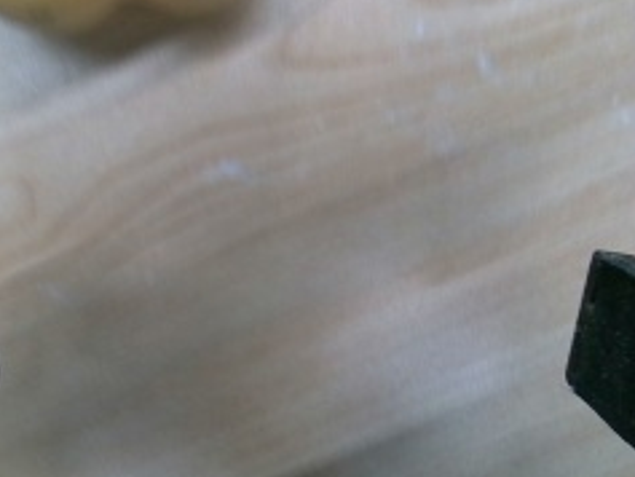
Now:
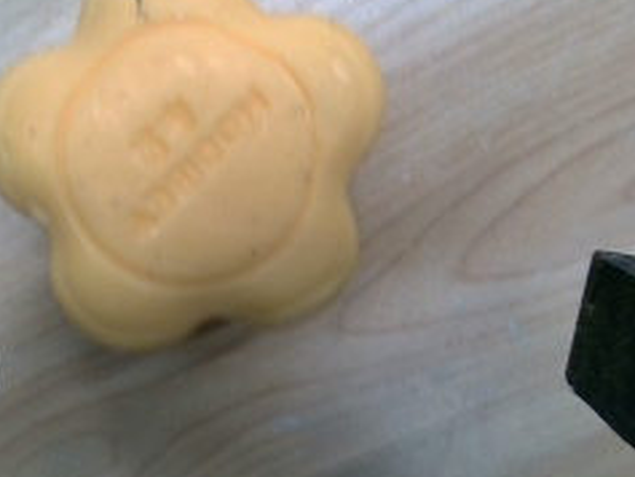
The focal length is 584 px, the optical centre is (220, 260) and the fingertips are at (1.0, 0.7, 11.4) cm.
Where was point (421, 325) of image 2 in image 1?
[378, 57]
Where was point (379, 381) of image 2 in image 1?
[329, 126]
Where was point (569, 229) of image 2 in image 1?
out of view
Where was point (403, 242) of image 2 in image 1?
out of view
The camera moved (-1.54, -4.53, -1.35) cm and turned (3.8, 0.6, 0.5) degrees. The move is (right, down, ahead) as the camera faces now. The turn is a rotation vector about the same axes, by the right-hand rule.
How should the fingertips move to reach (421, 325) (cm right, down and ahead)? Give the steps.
Match in image 1: (378, 57)
Lens distortion: small
With the camera's turn undone = (378, 57) rotated by (-3.8, -0.6, -0.5) degrees = (367, 99)
Disparity in y = 99 − 325 = -226 px
Pixels from centre = 99 − 260 = -161 px
Depth = (focal length × move down − pixels from centre × move ahead) / disparity = (584 × (-4.53) − (-161) × (-1.35)) / (-226) = (-2645.52 − 217.35) / (-226) = -2862.87 / (-226) = 12.7 cm
Right of the camera = (x − centre x) × depth / focal length = (421 − 220) × 12.7 / 584 = 4.4 cm
Down from the camera = (y − centre y) × depth / focal length = (325 − 260) × 12.7 / 584 = 1.4 cm
Offset = (right, down, depth) − fingertips = (4.4, 1.4, 12.7) − (1.0, 0.7, 11.4) = (3.4, 0.7, 1.3) cm
Between the fingers? maybe
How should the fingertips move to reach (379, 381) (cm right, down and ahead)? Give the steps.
Match in image 1: (329, 126)
Lens distortion: small
With the camera's turn undone = (329, 126) rotated by (-3.8, -0.6, -0.5) degrees = (320, 166)
Disparity in y = 166 − 381 = -215 px
Pixels from centre = 166 − 260 = -94 px
Depth = (focal length × move down − pixels from centre × move ahead) / disparity = (584 × (-4.53) − (-94) × (-1.35)) / (-215) = (-2645.52 − 126.9) / (-215) = -2772.42 / (-215) = 12.9 cm
Right of the camera = (x − centre x) × depth / focal length = (379 − 220) × 12.9 / 584 = 3.5 cm
Down from the camera = (y − centre y) × depth / focal length = (381 − 260) × 12.9 / 584 = 2.7 cm
Offset = (right, down, depth) − fingertips = (3.5, 2.7, 12.9) − (1.0, 0.7, 11.4) = (2.5, 2.0, 1.5) cm
Between the fingers? no
